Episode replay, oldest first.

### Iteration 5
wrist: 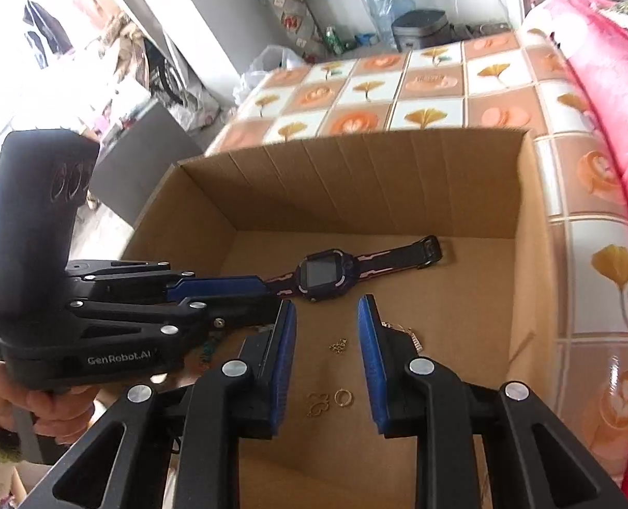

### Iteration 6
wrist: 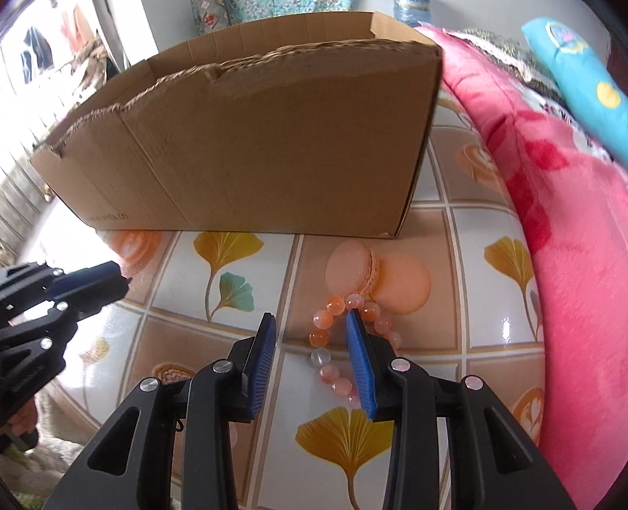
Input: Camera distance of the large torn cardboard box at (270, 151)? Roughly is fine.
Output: 101 millimetres.
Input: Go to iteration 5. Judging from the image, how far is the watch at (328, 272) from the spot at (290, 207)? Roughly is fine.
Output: 69 millimetres.
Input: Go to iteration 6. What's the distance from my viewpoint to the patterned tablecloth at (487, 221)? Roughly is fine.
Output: 138 millimetres.
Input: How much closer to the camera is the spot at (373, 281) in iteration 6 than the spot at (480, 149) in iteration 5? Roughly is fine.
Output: 25 millimetres.
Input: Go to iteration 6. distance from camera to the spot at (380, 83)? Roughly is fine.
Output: 69 millimetres.
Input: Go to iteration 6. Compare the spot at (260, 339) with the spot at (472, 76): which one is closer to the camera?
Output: The spot at (260, 339).
